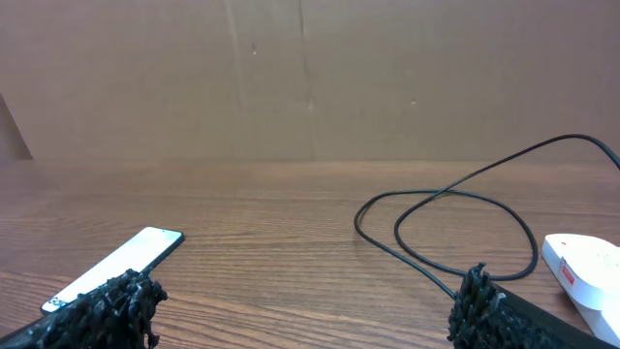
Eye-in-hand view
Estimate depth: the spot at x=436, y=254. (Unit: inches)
~15 in
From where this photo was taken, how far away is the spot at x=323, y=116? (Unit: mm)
~616 mm
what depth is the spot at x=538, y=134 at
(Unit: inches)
~21 in
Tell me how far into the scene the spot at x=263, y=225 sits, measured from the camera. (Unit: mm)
~462 mm
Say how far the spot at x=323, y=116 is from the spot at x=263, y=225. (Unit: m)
~0.26 m
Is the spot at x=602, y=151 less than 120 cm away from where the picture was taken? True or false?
true
